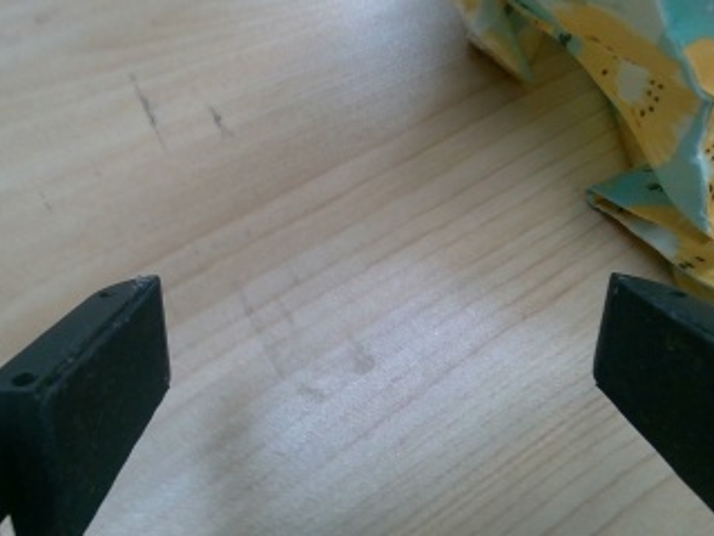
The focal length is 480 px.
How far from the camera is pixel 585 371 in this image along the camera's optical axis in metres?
0.131

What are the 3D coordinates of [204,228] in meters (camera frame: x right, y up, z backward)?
(-0.047, 0.012, -0.146)

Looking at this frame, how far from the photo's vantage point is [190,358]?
127 mm

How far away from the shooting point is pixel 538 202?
15.6 cm

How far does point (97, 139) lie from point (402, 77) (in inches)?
4.39

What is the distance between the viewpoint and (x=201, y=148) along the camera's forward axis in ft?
0.527

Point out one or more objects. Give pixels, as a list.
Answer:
- cloth (703,135)

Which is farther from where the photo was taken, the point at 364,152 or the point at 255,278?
the point at 364,152

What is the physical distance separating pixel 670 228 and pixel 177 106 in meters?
0.163

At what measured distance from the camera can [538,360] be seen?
0.432ft

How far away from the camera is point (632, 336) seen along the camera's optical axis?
88mm

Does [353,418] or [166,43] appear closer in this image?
[353,418]

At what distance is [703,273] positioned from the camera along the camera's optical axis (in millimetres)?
140

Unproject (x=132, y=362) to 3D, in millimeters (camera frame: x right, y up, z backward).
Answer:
(-37, -16, -77)

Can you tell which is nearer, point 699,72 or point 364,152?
point 699,72

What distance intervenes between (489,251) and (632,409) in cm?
6.6

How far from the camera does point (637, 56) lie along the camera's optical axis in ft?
0.420

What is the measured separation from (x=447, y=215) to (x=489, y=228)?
1.3cm
